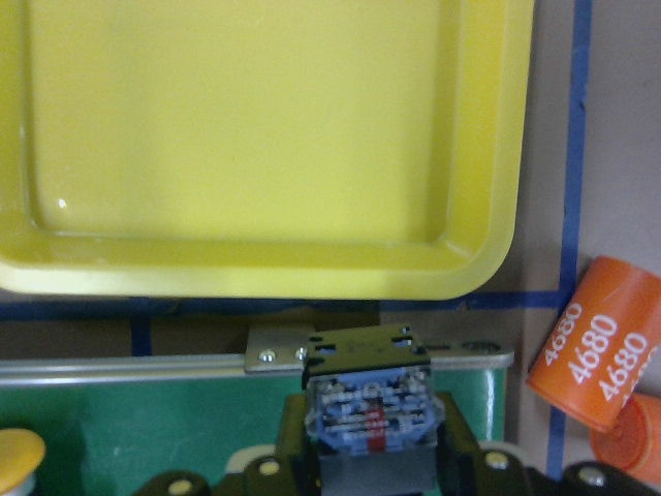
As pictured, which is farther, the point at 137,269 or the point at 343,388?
the point at 137,269

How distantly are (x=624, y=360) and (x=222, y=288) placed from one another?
20.3cm

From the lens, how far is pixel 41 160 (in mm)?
237

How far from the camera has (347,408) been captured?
13.3 cm

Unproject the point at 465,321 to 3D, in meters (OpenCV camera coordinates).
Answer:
(0.075, 0.042, 0.271)

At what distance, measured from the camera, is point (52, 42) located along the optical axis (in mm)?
230

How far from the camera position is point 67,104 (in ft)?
0.769

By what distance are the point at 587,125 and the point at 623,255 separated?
0.078 meters

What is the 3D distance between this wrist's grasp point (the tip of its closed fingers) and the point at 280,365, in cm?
5.0

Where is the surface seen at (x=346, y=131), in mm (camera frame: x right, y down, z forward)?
(7, -60, 249)

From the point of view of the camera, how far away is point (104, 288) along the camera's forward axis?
0.724ft

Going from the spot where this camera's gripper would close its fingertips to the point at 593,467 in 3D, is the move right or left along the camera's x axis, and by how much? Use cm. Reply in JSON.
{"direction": "right", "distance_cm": 4.5}

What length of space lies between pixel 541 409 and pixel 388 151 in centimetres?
17.9

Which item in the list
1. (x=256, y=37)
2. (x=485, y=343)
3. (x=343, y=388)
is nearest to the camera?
(x=343, y=388)

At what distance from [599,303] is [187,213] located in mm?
218

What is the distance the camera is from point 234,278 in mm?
226

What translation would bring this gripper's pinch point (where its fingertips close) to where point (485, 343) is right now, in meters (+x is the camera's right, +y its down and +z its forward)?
(0.058, -0.014, 0.058)

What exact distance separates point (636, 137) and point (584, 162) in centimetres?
3.3

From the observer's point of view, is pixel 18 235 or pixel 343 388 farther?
pixel 18 235

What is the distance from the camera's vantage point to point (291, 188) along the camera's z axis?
0.250m

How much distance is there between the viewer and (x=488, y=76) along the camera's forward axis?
233 mm

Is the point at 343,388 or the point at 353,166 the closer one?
the point at 343,388

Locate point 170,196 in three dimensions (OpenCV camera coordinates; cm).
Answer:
(-8.3, -2.6, 24.5)

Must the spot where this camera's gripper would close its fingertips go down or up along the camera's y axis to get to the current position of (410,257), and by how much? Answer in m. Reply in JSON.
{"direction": "up", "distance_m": 0.053}

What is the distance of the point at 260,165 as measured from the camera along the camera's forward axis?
24.7 cm

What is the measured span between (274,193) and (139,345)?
108mm

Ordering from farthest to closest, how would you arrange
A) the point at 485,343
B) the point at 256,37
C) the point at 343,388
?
the point at 256,37, the point at 485,343, the point at 343,388
